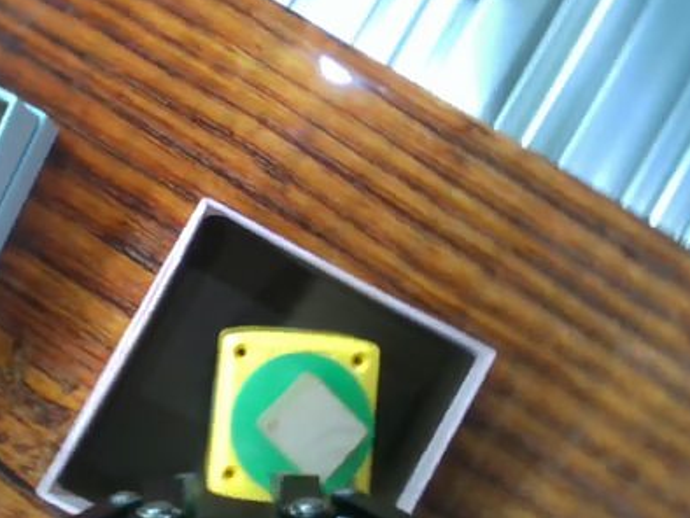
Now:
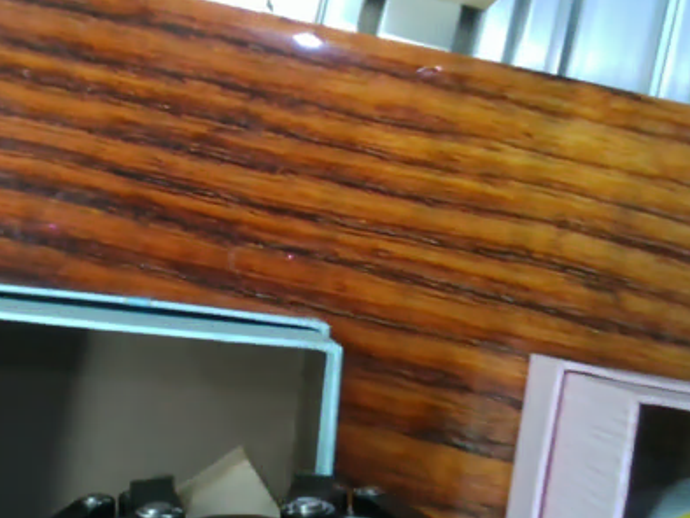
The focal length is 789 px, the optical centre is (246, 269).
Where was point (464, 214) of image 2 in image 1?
[194, 90]
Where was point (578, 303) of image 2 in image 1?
[255, 182]
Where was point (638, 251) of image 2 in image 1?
[311, 158]
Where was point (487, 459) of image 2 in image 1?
[149, 273]
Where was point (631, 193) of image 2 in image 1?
[319, 114]
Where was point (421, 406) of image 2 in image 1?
[114, 220]
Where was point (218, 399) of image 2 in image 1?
out of view
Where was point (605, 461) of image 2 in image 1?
[183, 250]
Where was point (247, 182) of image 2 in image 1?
[41, 13]
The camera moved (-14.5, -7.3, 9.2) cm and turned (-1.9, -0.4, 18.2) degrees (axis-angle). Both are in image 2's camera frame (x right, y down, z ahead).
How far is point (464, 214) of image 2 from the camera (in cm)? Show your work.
Same point in image 1: (194, 90)
Lens distortion: small
Without the rotation = (194, 90) rotated by (1.9, 0.4, -18.2) degrees = (141, 87)
Disparity in x = 141 - 464 = -323 px
Pixels from centre = 141 - 246 = -105 px
Depth = (focal length * move right - pixels from centre * move ahead) / disparity = (789 * (-14.5) - (-105) * 9.2) / (-323) = (-11440.5 - (-966)) / (-323) = -10474.5 / (-323) = 32.4 cm
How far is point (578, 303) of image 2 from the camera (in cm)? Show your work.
Same point in image 1: (255, 182)
Lens distortion: small
Without the rotation = (255, 182) rotated by (1.9, 0.4, -18.2) degrees = (229, 157)
Disparity in x = 229 - 578 = -349 px
Pixels from centre = 229 - 246 = -17 px
Depth = (focal length * move right - pixels from centre * move ahead) / disparity = (789 * (-14.5) - (-17) * 9.2) / (-349) = (-11440.5 - (-156.4)) / (-349) = -11284.1 / (-349) = 32.3 cm
